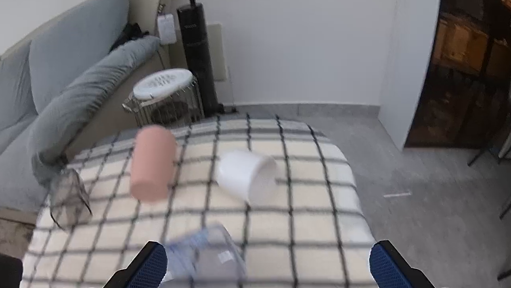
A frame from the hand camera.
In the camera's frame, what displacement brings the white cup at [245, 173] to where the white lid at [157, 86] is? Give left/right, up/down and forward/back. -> 11.0 inches to the left, 9.7 inches up and 11.8 inches forward
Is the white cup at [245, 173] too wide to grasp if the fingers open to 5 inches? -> No
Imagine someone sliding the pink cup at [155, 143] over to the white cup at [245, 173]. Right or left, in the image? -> Right
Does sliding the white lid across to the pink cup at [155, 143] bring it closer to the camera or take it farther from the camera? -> Closer
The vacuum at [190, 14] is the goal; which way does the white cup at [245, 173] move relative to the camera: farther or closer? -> Farther
